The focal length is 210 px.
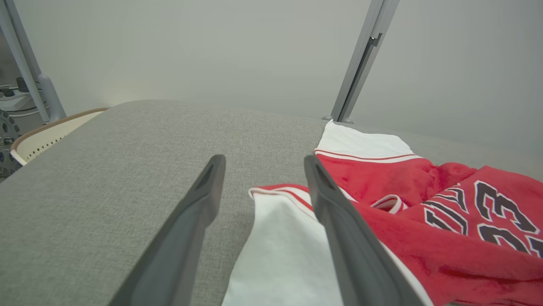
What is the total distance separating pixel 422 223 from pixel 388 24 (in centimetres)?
57.6

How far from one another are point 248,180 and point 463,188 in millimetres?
228

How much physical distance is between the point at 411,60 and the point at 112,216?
74.0 cm

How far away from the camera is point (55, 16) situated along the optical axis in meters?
0.562

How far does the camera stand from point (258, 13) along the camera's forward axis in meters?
0.539

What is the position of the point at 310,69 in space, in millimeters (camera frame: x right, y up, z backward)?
(117, 229, -611)

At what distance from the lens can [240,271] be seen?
143 mm

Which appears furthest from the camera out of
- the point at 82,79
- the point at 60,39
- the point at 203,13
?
the point at 82,79

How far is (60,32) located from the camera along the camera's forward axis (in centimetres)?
58.8

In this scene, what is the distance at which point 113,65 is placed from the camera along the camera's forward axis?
642 mm

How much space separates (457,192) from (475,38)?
1.952ft

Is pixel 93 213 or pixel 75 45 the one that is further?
pixel 75 45

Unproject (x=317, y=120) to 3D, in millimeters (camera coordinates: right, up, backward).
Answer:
(86, 50, -382)

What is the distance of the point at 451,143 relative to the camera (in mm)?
392

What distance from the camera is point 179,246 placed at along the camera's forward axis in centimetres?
6.2

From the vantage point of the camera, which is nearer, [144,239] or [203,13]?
[144,239]

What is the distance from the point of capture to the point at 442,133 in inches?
27.40

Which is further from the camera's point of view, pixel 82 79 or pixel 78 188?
pixel 82 79

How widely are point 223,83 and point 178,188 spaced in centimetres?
50.9

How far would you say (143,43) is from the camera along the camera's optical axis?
59.9 centimetres

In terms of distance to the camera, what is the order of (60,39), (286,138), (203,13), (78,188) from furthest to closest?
1. (60,39)
2. (203,13)
3. (286,138)
4. (78,188)

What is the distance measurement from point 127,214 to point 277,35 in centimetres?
55.0

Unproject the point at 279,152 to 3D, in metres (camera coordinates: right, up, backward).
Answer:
(0.012, -0.007, -0.279)
